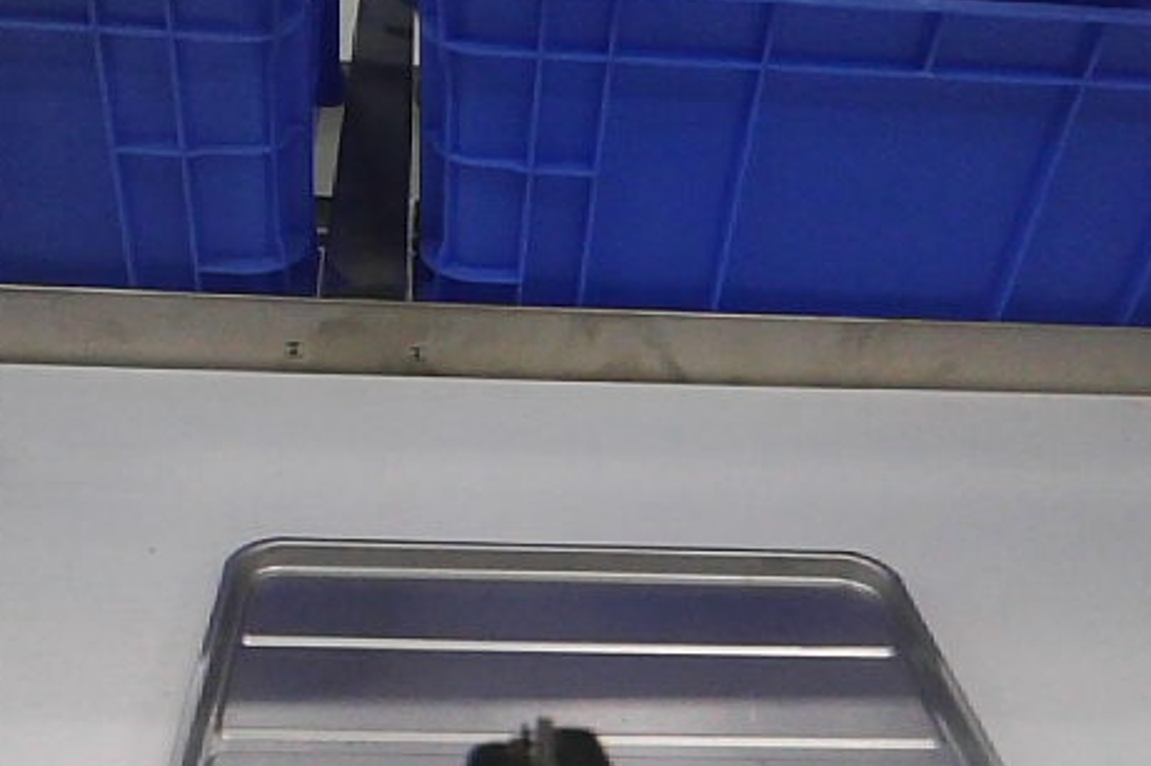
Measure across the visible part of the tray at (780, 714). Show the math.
Real span: about 23.8 cm
Opposite edges: (191, 704), (967, 708)
Span in the image = sqrt((967 - 191)^2 + (708 - 704)^2) = 776 px
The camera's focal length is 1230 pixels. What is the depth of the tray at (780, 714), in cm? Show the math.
Distance from the camera = focal length * real span / span in the image = 1230 * 23.8 / 776 = 37.7 cm
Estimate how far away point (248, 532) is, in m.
0.460
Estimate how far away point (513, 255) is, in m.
0.565
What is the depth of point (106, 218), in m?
0.542
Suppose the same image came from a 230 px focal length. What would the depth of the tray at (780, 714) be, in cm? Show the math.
Distance from the camera = focal length * real span / span in the image = 230 * 23.8 / 776 = 7.1 cm
